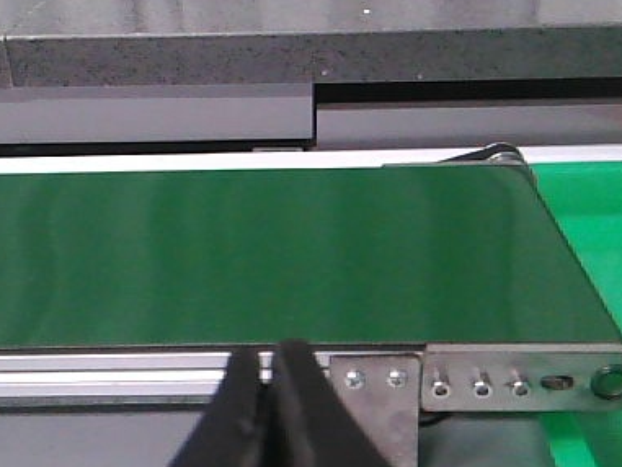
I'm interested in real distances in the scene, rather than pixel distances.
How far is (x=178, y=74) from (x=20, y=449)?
0.30m

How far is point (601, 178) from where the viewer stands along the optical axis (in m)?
0.51

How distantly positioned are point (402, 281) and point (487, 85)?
318 millimetres

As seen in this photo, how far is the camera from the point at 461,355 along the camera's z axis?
29.7cm

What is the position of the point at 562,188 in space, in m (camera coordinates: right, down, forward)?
(0.155, -0.028, 0.510)

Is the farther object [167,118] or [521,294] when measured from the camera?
[167,118]

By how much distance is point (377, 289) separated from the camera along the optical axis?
330 mm

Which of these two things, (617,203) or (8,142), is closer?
(617,203)

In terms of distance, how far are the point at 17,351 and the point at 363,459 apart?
0.24m

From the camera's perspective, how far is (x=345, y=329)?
30.8cm

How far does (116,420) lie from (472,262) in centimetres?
17.4

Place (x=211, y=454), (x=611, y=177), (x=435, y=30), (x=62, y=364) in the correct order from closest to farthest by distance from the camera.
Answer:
(x=211, y=454), (x=62, y=364), (x=611, y=177), (x=435, y=30)

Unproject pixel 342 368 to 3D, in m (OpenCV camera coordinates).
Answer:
(0.011, 0.050, 0.302)

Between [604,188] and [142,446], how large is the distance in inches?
12.70

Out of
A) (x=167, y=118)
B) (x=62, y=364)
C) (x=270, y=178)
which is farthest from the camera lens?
(x=167, y=118)

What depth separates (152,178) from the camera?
0.42 metres

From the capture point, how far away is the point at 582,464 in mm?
305

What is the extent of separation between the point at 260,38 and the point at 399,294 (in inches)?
11.43

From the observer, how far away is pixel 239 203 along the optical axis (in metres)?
0.39

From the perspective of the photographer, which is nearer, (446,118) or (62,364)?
(62,364)

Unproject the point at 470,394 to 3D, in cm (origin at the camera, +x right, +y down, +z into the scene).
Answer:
(5.8, 5.8, 30.3)

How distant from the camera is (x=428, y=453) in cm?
35.1

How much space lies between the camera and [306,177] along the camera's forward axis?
41.8 cm
